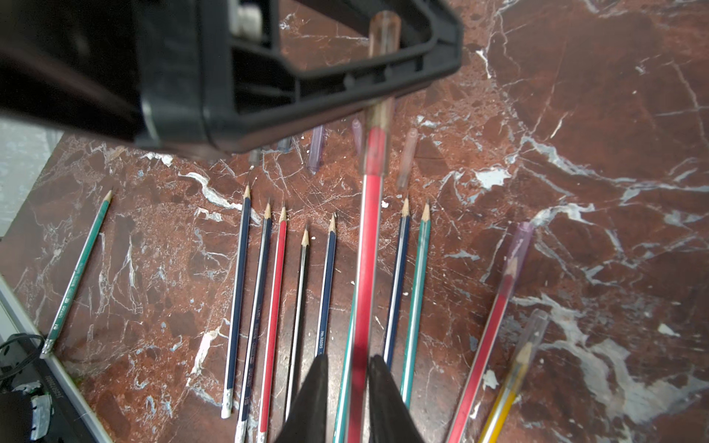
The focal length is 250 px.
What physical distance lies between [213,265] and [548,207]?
27.3 centimetres

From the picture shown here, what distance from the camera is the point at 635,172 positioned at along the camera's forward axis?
0.507ft

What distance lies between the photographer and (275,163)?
239 mm

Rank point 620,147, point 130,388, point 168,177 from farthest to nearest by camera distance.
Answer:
point 168,177 → point 130,388 → point 620,147

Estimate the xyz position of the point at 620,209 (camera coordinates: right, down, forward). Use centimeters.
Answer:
(16.9, -0.8, 15.3)

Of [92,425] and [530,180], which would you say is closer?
[530,180]

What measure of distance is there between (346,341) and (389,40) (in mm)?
173

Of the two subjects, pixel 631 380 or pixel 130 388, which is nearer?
pixel 631 380

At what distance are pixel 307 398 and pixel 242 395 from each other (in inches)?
6.23

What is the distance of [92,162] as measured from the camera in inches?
13.01

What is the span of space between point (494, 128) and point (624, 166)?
7.8 cm

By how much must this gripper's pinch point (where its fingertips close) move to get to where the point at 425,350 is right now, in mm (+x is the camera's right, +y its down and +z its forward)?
(53, 29, 73)

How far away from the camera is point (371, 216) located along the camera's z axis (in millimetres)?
81

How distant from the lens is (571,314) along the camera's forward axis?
14.9 centimetres

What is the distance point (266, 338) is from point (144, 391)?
0.14 metres

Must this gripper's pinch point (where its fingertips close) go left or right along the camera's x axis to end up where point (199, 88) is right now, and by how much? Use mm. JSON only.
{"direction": "left", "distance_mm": 26}

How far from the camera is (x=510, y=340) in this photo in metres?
0.16

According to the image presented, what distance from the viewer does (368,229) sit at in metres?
0.08

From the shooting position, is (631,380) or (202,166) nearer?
(631,380)

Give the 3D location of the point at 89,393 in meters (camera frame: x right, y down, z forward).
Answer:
(-0.256, 0.158, 0.248)

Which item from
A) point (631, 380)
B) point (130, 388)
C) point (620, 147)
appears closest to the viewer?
point (631, 380)

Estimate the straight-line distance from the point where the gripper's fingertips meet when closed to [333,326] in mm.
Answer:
98

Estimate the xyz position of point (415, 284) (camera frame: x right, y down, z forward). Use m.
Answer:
(0.048, 0.040, 0.174)

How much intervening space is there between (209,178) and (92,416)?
0.24m

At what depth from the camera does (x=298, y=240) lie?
0.703ft

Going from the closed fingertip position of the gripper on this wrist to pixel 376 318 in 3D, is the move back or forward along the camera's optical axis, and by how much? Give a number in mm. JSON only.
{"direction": "forward", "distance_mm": 87}

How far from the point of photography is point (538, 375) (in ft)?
0.48
